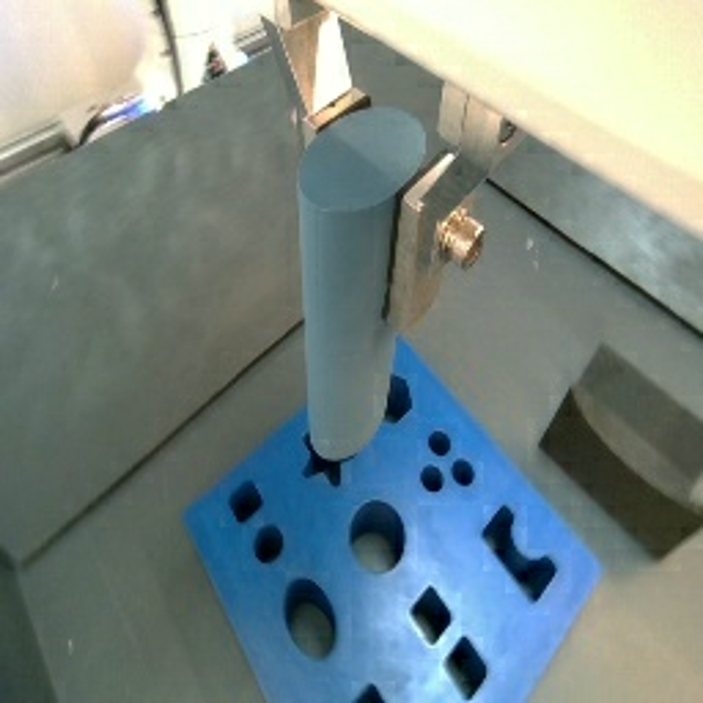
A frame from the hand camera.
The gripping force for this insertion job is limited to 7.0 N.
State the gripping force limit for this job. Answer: The gripping force limit is 7.0 N.
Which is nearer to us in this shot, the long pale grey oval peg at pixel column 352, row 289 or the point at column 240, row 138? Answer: the long pale grey oval peg at pixel column 352, row 289
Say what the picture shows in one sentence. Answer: The picture shows a gripper holding a grey oval peg over a blue board with differently shaped holes.
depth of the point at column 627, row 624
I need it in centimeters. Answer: 34.7 cm
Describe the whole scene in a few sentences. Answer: A metal gripper holds a long grey peg with an oval top above a blue board that has holes of various shapes. The board rests on a grey surface with grey walls around it. A dark block with a curved cut-out lies to the right of the board.
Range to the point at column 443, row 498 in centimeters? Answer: 34.5 cm
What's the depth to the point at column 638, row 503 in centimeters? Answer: 36.1 cm
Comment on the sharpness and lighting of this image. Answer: The image is slightly soft and grainy, with a bright, washed-out area in the top left corner.
